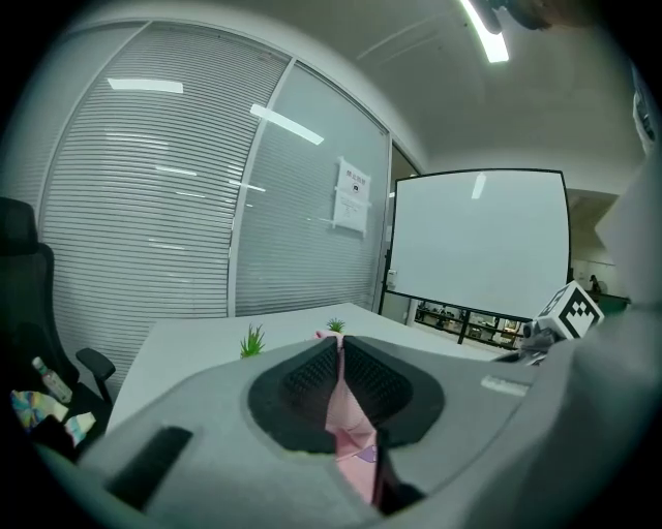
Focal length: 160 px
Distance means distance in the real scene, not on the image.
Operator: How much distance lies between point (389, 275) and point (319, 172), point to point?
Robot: Approx. 0.831 m
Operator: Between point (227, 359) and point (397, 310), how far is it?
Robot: Approx. 1.881 m
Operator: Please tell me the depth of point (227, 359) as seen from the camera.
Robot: Approx. 0.336 m
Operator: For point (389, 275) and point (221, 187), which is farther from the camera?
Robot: Point (389, 275)
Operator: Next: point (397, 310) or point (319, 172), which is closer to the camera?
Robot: Point (319, 172)
